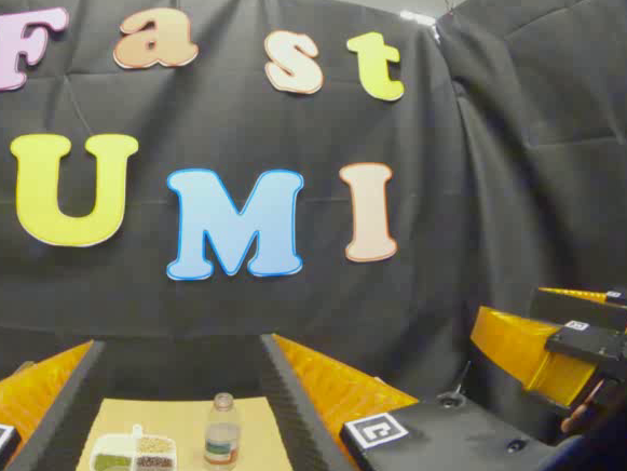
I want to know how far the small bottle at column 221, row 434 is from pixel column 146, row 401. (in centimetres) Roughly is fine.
47 centimetres
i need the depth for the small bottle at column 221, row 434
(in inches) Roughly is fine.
20 inches
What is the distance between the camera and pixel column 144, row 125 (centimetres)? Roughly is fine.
78 centimetres
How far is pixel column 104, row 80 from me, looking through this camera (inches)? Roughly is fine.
28 inches
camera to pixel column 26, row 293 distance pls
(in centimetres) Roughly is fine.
66 centimetres
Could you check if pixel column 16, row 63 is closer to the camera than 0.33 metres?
No
